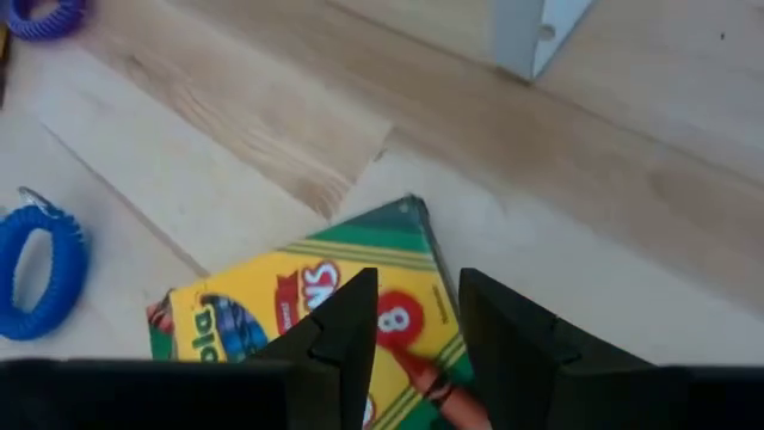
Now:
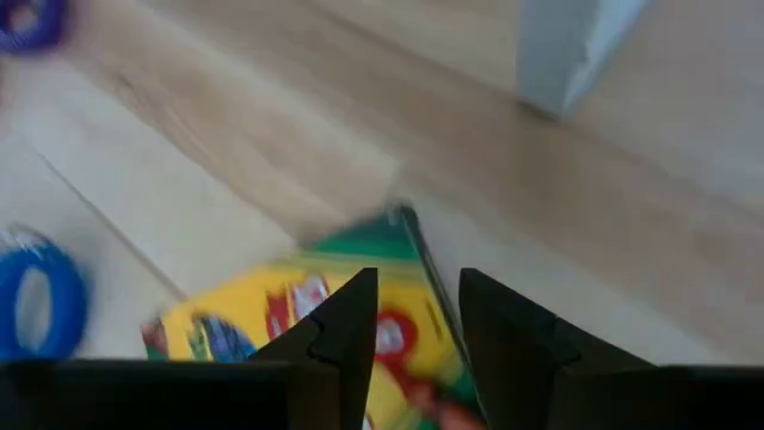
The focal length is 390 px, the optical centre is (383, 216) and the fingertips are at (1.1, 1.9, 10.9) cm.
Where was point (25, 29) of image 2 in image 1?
[44, 15]
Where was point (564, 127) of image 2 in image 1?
[536, 90]
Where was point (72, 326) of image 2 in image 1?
[69, 292]
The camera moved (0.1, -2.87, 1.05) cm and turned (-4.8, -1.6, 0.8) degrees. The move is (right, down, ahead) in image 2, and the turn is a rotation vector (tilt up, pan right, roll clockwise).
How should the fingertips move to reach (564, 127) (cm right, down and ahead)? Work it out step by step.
In image 1: (536, 90)
Lens distortion: small
Corrected for the turn = (536, 90) rotated by (4.8, 1.6, -0.8) degrees = (552, 49)
Parallax in y = 49 - 127 = -78 px
Pixels from centre = 49 - 216 = -167 px
Depth = (focal length × move down - pixels from centre × move ahead) / parallax = (390 × (-2.87) - (-167) × 1.05) / (-78) = (-1119.3 - (-175.35)) / (-78) = -943.95 / (-78) = 12.1 cm
Right of the camera = (x - centre x) × depth / focal length = (564 - 383) × 12.1 / 390 = 5.6 cm
Down from the camera = (y - centre y) × depth / focal length = (127 - 216) × 12.1 / 390 = -2.8 cm
Offset = (right, down, depth) - fingertips = (5.6, -2.8, 12.1) - (1.1, 1.9, 10.9) = (4.5, -4.7, 1.2) cm
Between the fingers? no
